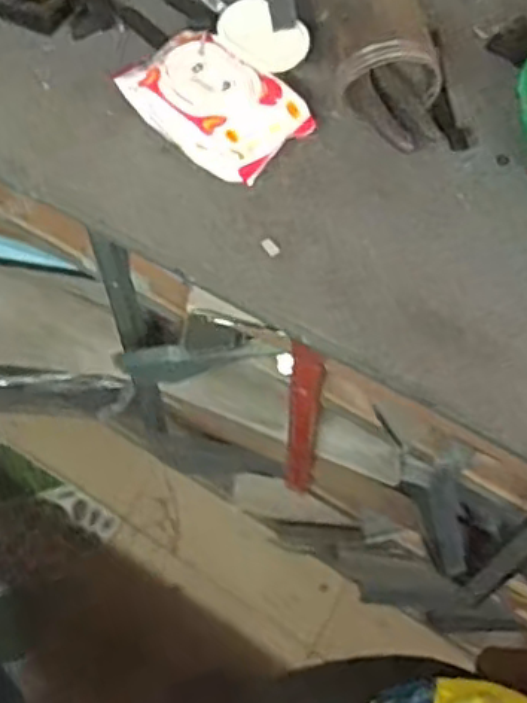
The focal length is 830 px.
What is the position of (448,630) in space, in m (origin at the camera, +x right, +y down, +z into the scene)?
(0.290, 0.438, 1.440)

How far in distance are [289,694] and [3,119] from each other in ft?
3.81

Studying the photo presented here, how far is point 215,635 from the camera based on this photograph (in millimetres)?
1559

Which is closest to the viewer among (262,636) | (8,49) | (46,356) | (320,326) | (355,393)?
(320,326)

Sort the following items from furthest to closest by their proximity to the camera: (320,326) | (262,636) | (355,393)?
1. (262,636)
2. (355,393)
3. (320,326)

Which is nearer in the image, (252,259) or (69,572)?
(252,259)

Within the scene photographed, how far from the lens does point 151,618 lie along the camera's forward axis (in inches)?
62.13

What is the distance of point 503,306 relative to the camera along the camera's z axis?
0.66 meters

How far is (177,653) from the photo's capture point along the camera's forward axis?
1556 millimetres

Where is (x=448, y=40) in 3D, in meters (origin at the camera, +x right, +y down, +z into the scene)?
(0.174, -0.290, 0.766)

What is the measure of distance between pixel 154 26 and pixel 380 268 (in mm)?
332

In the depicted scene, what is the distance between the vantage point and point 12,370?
1.42 metres

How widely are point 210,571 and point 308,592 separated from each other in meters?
0.18

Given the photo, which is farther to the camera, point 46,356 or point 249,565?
point 249,565

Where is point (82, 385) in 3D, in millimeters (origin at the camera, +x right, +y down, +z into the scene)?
(-295, 54, 1351)

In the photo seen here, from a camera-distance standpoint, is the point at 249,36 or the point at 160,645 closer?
the point at 249,36

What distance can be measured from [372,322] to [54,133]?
327 mm

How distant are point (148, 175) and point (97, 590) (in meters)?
1.07

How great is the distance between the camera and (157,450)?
139.1 centimetres

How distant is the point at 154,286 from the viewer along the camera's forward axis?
924mm

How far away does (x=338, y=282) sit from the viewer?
26.22 inches

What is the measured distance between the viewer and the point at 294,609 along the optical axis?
5.152 ft

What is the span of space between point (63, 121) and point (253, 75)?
180 millimetres
